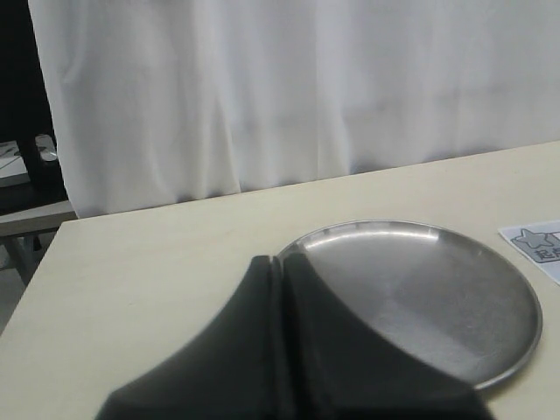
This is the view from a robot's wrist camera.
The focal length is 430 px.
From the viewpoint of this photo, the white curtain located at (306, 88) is 649 millimeters away.
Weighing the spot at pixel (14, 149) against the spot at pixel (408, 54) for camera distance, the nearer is the spot at pixel (408, 54).
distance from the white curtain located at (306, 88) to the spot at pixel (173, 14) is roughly 212 millimeters
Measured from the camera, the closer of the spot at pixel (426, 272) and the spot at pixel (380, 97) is the spot at pixel (426, 272).
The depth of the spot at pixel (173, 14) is 560 millimeters.
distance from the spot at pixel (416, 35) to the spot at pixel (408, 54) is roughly 29 millimeters
